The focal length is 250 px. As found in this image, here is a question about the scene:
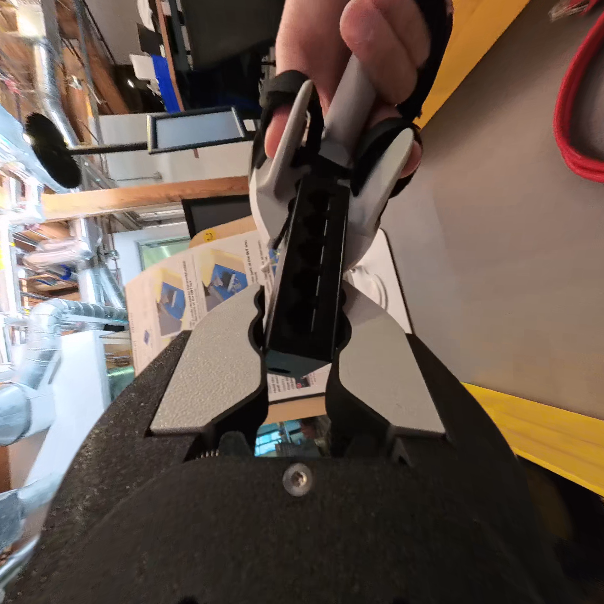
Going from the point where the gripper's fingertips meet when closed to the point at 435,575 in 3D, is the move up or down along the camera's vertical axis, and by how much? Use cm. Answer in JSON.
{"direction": "down", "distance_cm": 5.0}

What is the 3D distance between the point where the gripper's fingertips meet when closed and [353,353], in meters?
0.068

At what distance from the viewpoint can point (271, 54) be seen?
2845mm

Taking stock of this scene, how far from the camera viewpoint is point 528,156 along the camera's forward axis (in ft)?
0.708

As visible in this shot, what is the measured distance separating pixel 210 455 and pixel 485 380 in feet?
1.112

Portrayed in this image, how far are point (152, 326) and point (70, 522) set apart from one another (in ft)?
1.658

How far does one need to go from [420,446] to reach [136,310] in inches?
23.47

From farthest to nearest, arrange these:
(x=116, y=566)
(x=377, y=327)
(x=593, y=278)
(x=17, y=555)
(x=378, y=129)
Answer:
(x=17, y=555) → (x=593, y=278) → (x=378, y=129) → (x=377, y=327) → (x=116, y=566)

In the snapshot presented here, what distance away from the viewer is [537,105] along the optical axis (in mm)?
203

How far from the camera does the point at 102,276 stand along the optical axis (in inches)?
126.55

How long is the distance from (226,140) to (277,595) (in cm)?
98.4

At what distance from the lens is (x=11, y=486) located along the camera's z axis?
6.985ft

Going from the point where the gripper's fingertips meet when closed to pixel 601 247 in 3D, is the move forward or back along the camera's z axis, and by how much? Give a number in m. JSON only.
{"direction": "forward", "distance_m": 0.039}

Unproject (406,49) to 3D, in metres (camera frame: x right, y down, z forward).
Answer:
(0.051, -0.124, 0.124)

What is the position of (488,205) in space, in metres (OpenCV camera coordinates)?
(0.188, -0.097, 0.257)

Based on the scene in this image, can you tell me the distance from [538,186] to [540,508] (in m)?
0.268

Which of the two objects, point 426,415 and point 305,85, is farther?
point 305,85

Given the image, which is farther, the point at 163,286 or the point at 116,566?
the point at 163,286

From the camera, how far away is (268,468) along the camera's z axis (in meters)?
0.051

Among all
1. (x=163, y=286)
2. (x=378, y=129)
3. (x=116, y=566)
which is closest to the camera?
(x=116, y=566)

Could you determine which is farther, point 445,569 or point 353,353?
point 353,353

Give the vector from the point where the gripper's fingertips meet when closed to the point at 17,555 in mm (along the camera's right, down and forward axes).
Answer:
(-1859, 1667, 1512)

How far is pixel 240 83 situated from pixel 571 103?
302.9 cm

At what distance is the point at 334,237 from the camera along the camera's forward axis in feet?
0.356

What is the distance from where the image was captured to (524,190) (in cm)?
22.3

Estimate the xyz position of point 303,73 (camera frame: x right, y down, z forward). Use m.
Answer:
(0.001, -0.118, 0.131)

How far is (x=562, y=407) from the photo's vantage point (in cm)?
22.7
